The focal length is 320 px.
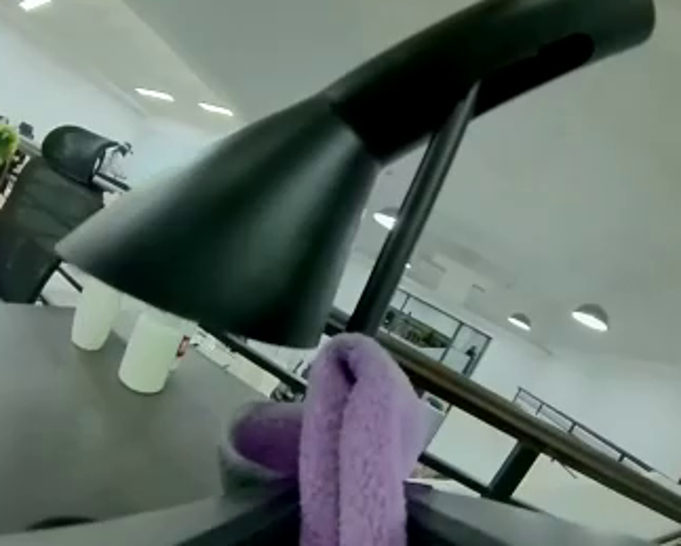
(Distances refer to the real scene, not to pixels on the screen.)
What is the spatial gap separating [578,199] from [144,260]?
4102 millimetres

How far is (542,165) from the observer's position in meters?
3.010

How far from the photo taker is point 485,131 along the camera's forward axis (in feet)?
10.131

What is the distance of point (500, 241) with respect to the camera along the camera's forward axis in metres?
4.654

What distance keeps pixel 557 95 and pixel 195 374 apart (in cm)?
326.1

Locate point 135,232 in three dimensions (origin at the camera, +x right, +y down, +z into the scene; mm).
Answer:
(-71, -15, 100)

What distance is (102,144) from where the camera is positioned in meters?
0.807

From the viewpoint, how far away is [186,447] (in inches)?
15.80

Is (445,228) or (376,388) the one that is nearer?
(376,388)

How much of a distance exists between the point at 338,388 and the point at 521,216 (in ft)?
14.963

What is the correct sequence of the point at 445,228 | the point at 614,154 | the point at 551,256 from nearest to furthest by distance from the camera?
the point at 614,154, the point at 551,256, the point at 445,228

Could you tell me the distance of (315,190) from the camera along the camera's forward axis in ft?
0.398

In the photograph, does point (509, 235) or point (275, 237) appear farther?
point (509, 235)

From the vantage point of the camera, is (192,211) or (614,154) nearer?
(192,211)

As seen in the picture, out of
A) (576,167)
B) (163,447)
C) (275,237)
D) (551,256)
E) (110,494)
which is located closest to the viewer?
(275,237)

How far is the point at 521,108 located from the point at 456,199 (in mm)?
1865

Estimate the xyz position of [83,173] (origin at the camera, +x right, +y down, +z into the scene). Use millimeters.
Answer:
(-759, -315, 792)

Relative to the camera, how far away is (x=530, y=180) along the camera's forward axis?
129.26 inches

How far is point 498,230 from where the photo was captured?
14.606 ft

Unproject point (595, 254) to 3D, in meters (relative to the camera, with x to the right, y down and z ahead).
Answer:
(3.337, -0.342, 3.500)

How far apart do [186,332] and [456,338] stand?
20.939ft

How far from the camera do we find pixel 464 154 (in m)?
3.557

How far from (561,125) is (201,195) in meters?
3.443
